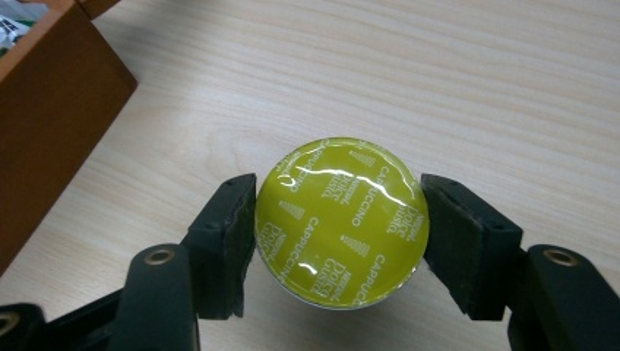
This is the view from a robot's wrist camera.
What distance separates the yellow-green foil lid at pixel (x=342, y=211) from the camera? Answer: 8cm
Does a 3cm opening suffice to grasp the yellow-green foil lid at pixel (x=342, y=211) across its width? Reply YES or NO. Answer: NO
